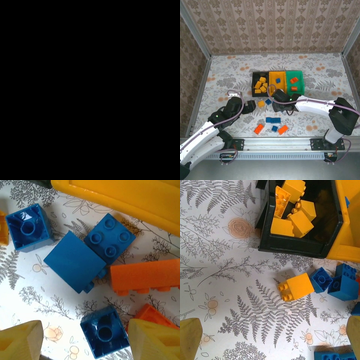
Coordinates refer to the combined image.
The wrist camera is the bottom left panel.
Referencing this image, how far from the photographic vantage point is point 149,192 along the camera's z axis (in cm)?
10.4

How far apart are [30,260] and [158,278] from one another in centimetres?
11.6

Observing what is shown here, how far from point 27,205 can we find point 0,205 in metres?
0.029

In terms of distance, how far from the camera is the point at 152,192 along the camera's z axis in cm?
10.4

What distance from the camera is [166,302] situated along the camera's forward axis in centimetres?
14.5

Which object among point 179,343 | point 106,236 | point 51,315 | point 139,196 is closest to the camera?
point 179,343

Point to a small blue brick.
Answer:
[104, 331]

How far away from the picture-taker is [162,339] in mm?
72

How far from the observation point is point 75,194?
4.67 inches

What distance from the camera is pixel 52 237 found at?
0.448ft

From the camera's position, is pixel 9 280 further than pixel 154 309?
Yes

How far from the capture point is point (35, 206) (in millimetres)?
128

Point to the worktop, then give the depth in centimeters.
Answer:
(4, 292), 15.2 centimeters

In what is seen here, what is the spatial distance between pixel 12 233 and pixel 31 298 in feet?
0.212

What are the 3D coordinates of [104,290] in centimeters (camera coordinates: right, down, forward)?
(1.4, 1.9, 14.8)

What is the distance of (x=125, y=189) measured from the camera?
10.7 centimetres

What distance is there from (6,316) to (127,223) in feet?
0.493

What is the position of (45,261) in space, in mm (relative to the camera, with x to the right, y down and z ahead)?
(-35, -6, 118)

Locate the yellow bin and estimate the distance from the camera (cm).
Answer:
[126, 197], 11.0 cm

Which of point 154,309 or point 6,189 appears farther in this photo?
point 6,189
